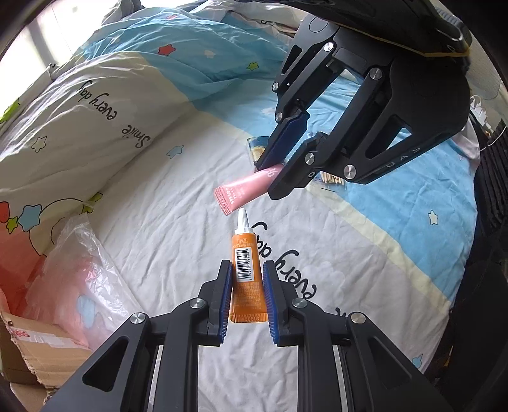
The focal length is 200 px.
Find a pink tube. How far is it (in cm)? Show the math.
Pixel: (231, 196)
Endpoints: (218, 203), (283, 165)
Span in pixels = sqrt((283 - 218)^2 + (203 - 165)^2) = 75 px
True span: about 5.6 cm
Distance = focal length * true span / span in pixels = 200 * 5.6 / 75 = 14.9 cm
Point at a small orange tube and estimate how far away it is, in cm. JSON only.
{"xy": [247, 305], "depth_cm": 10.9}
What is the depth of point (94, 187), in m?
0.291
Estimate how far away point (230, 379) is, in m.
0.166
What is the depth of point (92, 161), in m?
0.259
